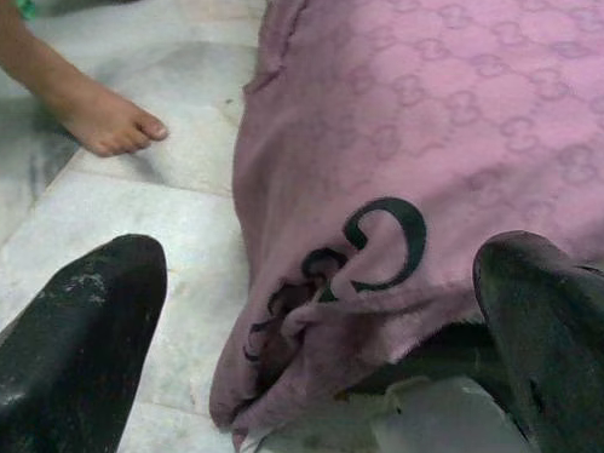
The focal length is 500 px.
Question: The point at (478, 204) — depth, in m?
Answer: 0.18

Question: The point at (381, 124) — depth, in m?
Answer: 0.20

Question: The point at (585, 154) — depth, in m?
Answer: 0.17

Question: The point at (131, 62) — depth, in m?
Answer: 0.86

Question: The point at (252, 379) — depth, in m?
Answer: 0.38

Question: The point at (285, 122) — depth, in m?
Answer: 0.29

